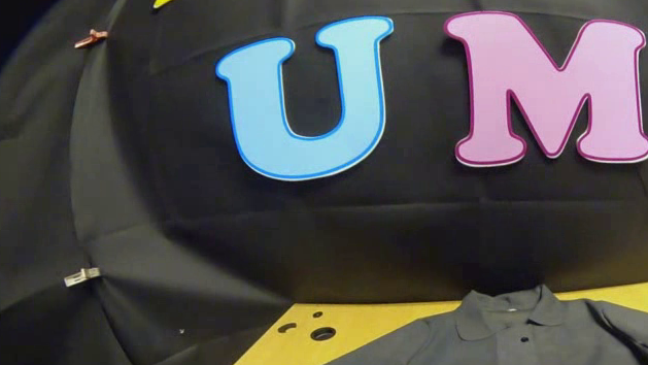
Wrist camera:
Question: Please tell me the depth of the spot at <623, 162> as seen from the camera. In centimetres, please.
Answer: 39.2 centimeters

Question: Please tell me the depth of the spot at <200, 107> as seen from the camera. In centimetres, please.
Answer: 66.9 centimeters

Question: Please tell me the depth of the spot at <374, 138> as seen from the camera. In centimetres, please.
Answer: 55.5 centimeters

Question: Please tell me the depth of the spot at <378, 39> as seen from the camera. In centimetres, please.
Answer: 51.8 centimeters

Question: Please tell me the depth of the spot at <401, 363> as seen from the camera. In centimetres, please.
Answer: 44.5 centimeters

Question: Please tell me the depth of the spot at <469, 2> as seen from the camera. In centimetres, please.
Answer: 44.6 centimeters

